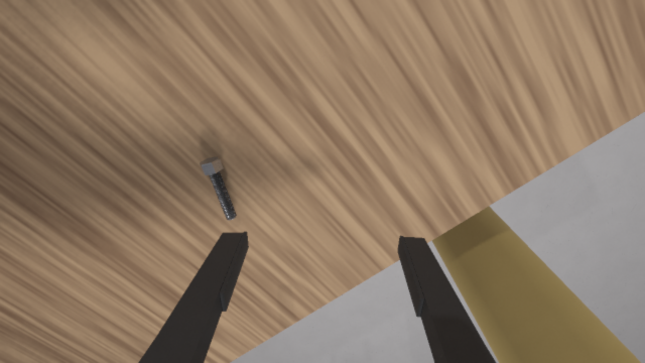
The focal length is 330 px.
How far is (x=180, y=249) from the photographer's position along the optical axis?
0.626 feet

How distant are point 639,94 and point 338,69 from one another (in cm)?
14.7

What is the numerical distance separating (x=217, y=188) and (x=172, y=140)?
32 mm

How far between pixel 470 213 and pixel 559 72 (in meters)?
0.08

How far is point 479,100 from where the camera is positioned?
15.8cm

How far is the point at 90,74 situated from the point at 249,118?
7.3 cm

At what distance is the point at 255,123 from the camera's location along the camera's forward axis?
0.524 ft

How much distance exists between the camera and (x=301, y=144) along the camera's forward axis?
0.17 m

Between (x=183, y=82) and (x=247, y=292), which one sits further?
(x=247, y=292)

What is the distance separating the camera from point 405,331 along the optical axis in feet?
4.16

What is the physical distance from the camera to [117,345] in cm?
22.4

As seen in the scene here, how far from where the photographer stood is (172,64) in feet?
0.48

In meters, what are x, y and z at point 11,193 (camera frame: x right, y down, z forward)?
(-0.164, 0.006, 0.172)

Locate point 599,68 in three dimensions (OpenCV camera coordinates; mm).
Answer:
(129, -53, 153)

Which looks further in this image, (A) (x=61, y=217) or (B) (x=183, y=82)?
(A) (x=61, y=217)

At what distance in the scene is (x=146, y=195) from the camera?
0.17 m

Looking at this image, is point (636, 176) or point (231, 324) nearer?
point (231, 324)
